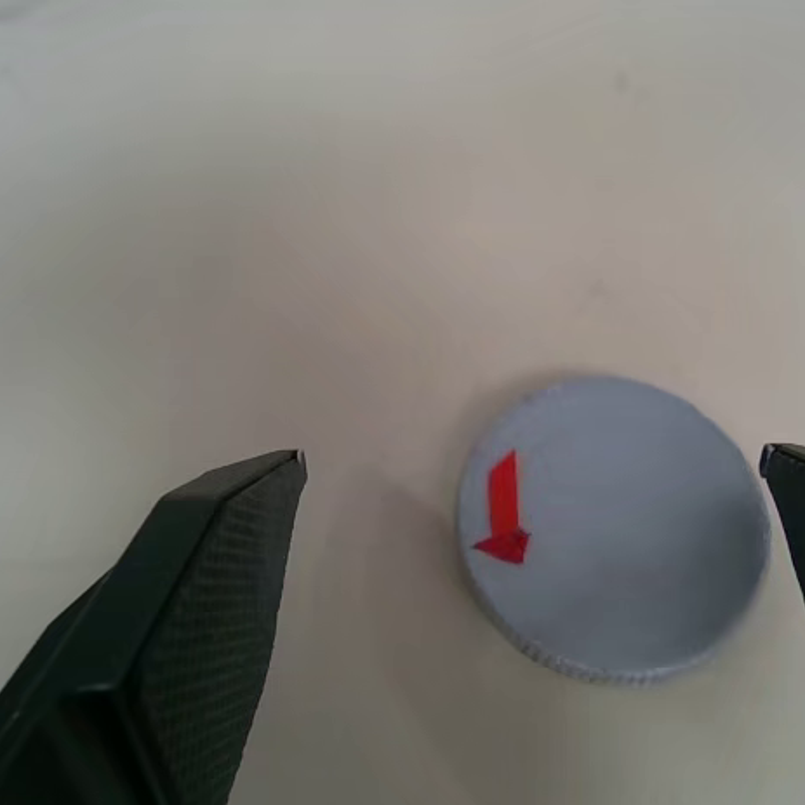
The physical width of the lid comes out to 4.9 centimetres.
